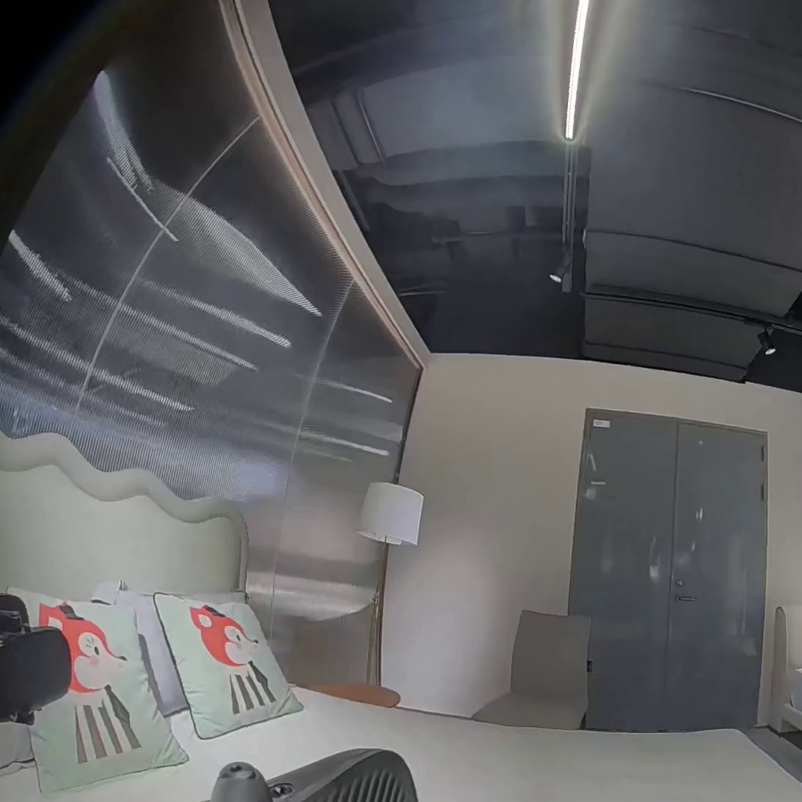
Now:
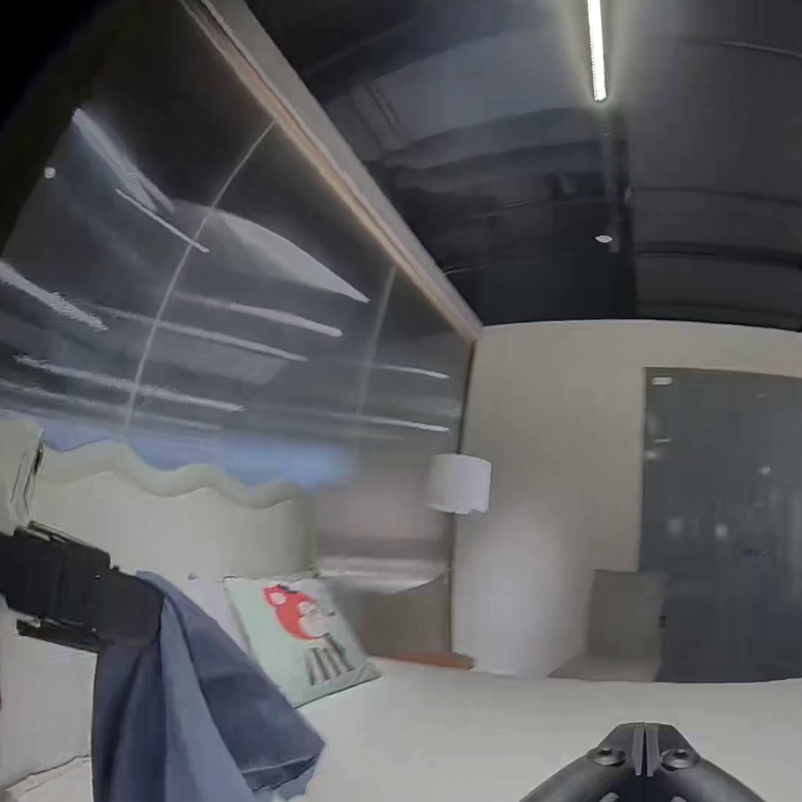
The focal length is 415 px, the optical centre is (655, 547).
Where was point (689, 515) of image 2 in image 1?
[623, 557]
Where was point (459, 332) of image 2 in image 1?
[407, 357]
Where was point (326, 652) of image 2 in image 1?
[249, 680]
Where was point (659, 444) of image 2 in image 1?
[595, 485]
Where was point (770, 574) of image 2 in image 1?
[700, 620]
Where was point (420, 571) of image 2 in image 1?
[351, 597]
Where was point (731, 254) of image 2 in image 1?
[681, 302]
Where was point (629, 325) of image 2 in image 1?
[575, 365]
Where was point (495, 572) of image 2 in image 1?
[424, 605]
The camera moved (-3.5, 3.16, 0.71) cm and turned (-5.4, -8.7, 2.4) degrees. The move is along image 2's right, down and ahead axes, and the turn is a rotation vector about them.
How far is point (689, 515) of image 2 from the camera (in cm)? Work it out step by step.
Same point in image 1: (623, 557)
Lens distortion: small
With the camera's turn undone = (623, 557) rotated by (5.4, 8.7, -2.4) degrees = (686, 518)
Parallax in x = 686 - 689 = -3 px, too small to triangulate
Estimated depth ≈ 291.5 cm
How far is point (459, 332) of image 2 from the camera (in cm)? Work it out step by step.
Same point in image 1: (407, 357)
Lens distortion: too large to triangulate
Estimated depth ≈ 265.3 cm
